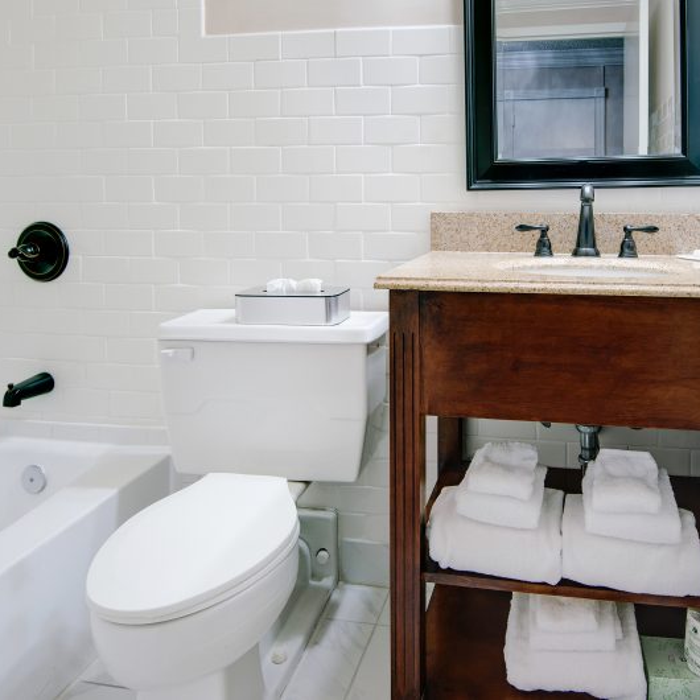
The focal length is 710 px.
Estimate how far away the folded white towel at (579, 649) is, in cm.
136.9
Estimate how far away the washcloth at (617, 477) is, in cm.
135.9
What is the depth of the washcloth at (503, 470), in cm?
144.0
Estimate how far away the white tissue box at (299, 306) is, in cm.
175.0
